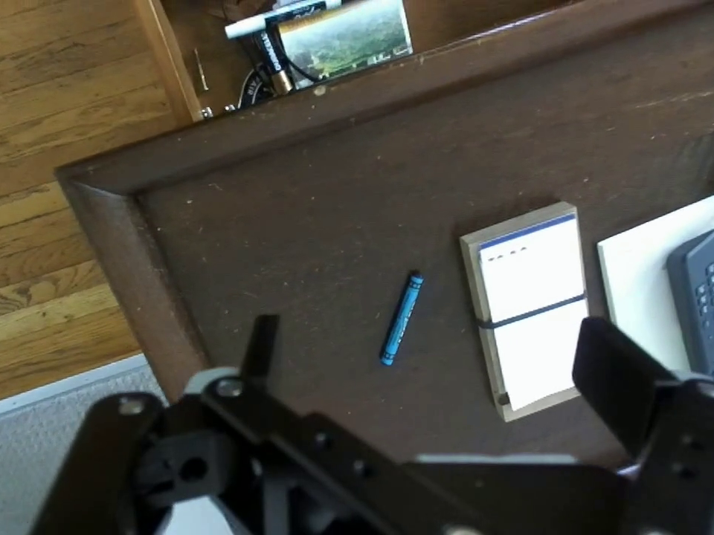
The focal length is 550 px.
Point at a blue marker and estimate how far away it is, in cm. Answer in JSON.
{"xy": [401, 319], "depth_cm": 40.6}
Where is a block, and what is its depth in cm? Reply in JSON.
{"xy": [478, 293], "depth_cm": 39.5}
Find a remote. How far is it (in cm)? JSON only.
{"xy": [706, 297], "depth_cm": 41.5}
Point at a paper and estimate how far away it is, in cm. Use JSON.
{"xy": [535, 279], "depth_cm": 39.2}
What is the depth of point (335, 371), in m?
0.42
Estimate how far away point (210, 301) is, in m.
0.38
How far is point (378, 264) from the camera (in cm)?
39.3
